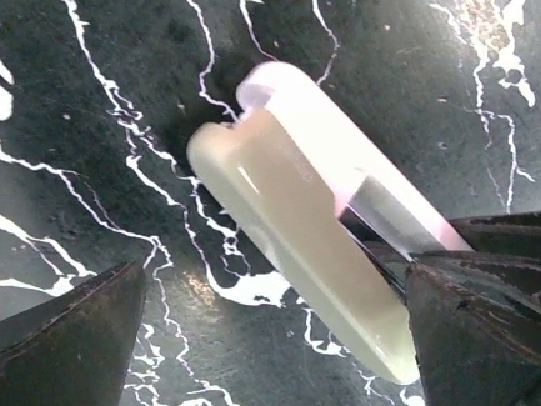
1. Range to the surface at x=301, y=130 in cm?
13.5
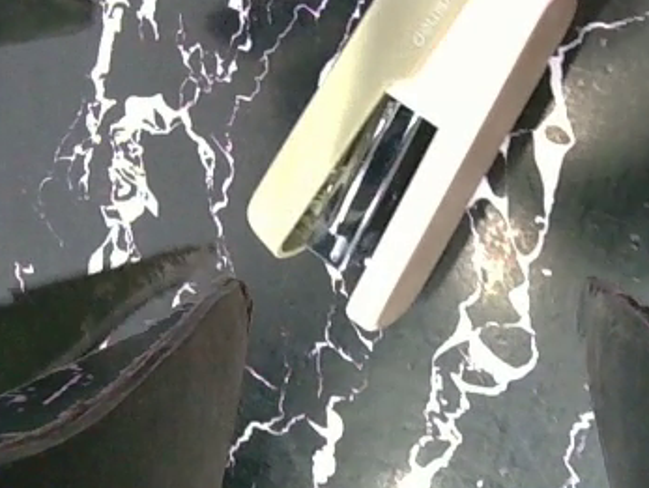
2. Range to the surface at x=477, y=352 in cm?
21.3
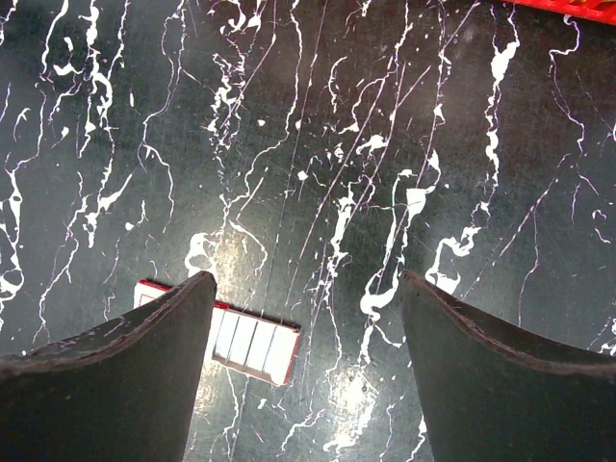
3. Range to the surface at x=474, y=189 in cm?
25.4
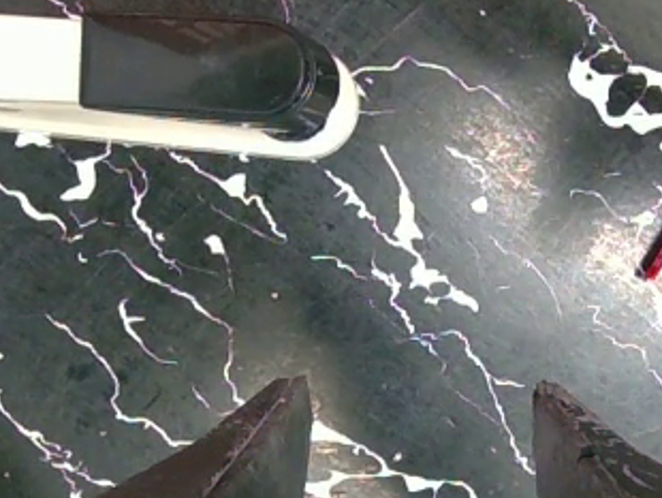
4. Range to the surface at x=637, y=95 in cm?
27.8
